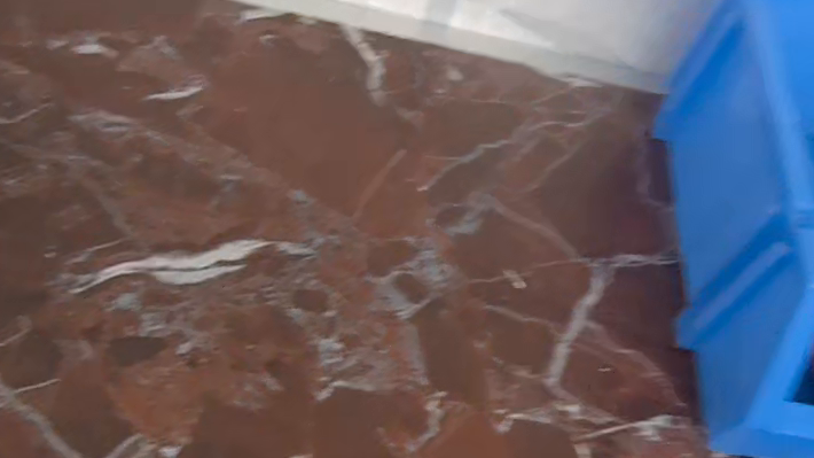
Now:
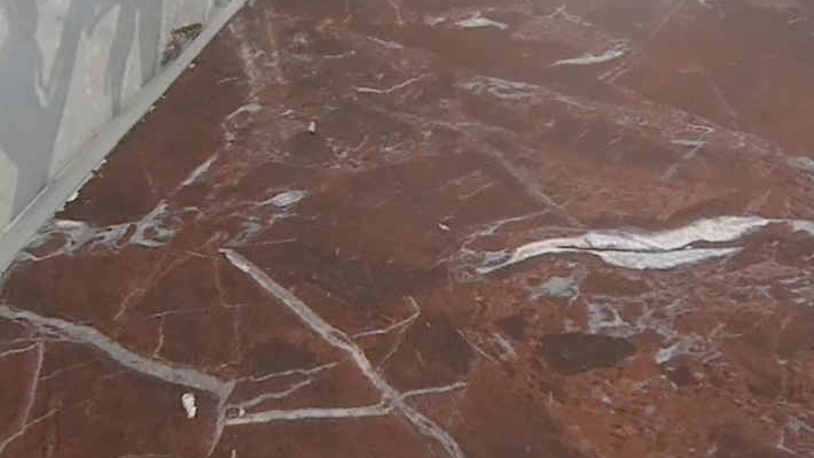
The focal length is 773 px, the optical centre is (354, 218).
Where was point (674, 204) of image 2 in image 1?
[211, 231]
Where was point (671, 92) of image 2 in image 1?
[225, 130]
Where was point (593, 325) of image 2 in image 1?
[144, 329]
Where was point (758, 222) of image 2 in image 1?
[259, 244]
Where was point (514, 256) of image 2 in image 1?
[98, 278]
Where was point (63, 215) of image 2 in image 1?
out of view
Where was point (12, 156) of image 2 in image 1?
out of view
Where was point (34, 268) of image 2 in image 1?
out of view
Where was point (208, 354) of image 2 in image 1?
out of view
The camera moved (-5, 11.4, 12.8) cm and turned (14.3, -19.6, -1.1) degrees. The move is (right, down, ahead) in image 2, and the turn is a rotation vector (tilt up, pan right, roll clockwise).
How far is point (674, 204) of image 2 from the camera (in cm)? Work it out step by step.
Same point in image 1: (211, 231)
Lens distortion: small
Corrected for the turn = (211, 231) rotated by (-14.3, 19.6, 1.1) degrees = (477, 430)
Shift in y = 430 − 204 = 226 px
Pixels from centre = 430 − 218 = 212 px
Depth = (focal length × move down − pixels from centre × move ahead) / shift = (773 × 11.4 − 212 × 12.8) / 226 = (8812.2 − 2713.6) / 226 = 6098.6 / 226 = 27.0 cm
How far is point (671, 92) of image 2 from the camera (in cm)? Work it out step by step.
Same point in image 1: (225, 130)
Lens distortion: small
Corrected for the turn = (225, 130) rotated by (-14.3, 19.6, 1.1) degrees = (493, 326)
Shift in y = 326 − 92 = 234 px
Pixels from centre = 326 − 218 = 108 px
Depth = (focal length × move down − pixels from centre × move ahead) / shift = (773 × 11.4 − 108 × 12.8) / 234 = (8812.2 − 1382.4) / 234 = 7429.8 / 234 = 31.8 cm
